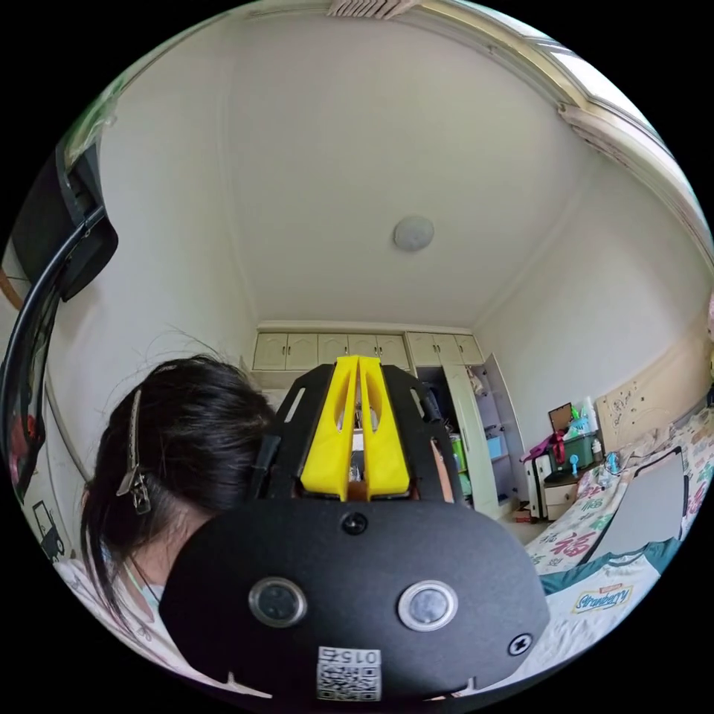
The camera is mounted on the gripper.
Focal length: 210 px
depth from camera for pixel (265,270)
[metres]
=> 3.36 m.
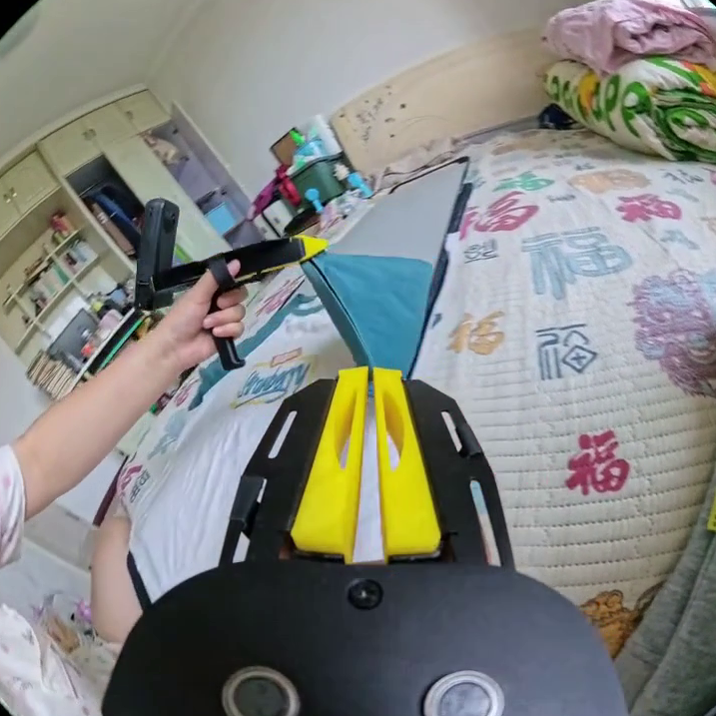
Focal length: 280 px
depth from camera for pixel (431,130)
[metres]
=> 2.30 m.
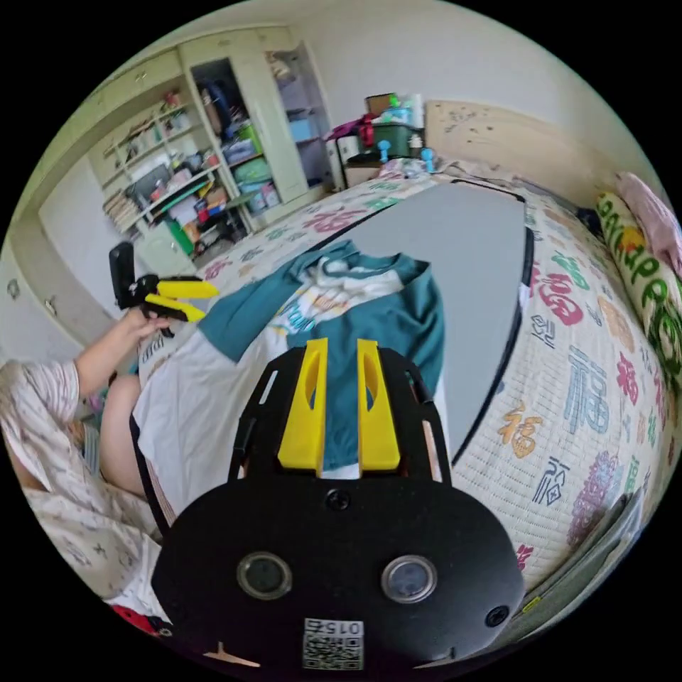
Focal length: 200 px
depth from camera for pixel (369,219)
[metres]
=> 0.83 m.
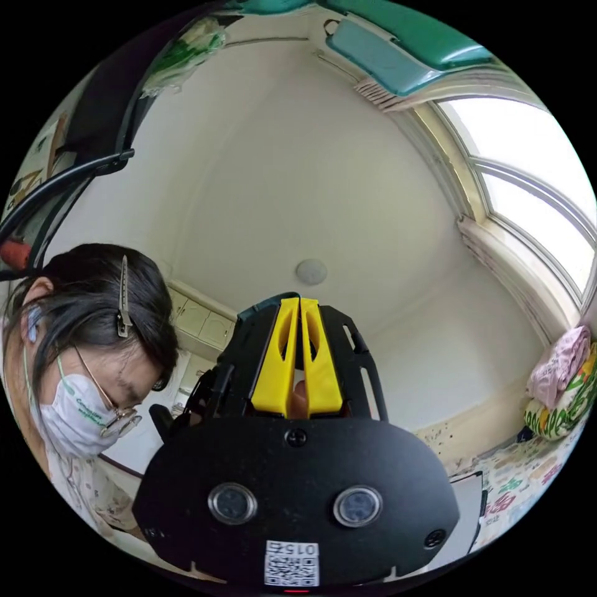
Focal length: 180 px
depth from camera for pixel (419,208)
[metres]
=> 2.65 m.
